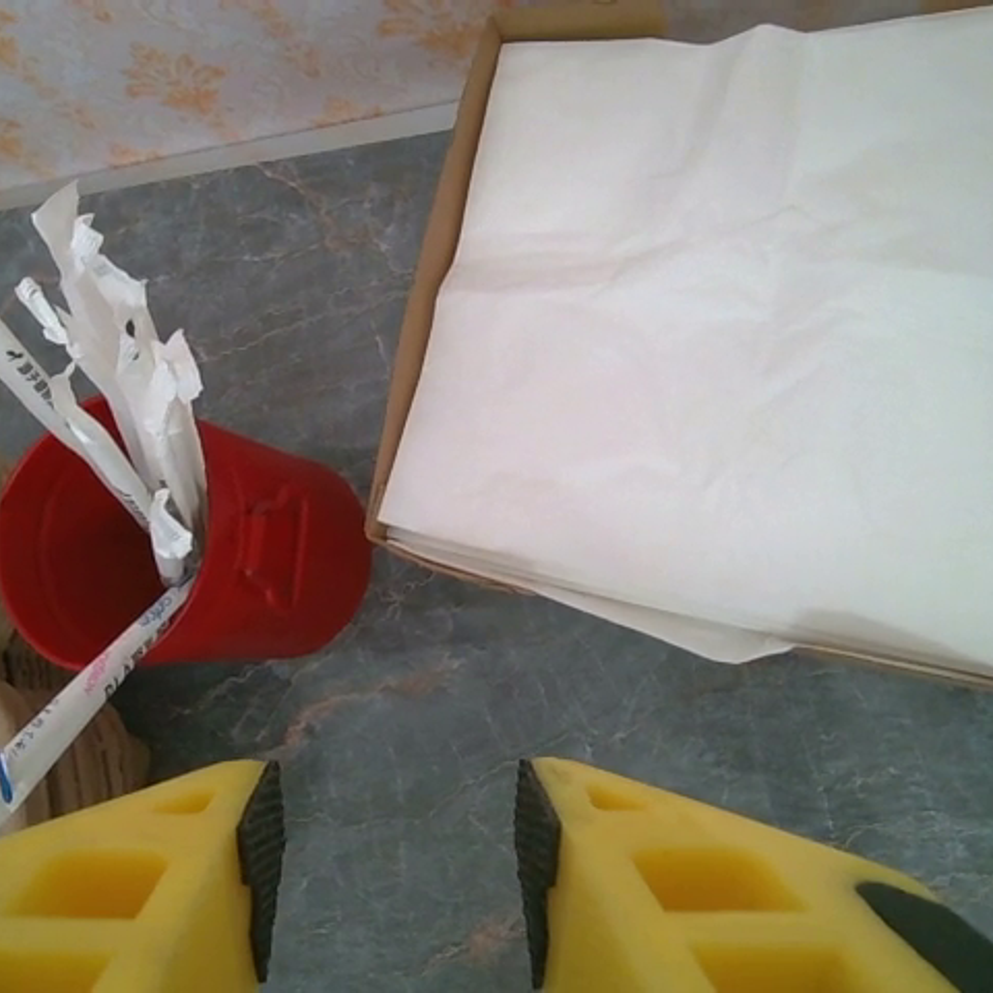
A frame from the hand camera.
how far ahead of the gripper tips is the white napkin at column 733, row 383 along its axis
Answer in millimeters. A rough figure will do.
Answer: 182 mm
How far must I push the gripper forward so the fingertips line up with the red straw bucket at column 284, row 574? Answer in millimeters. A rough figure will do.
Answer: 174 mm
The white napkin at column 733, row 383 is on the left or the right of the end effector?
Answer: right
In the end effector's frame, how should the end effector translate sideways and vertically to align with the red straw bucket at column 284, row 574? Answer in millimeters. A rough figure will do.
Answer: 39 mm to the left / 78 mm down
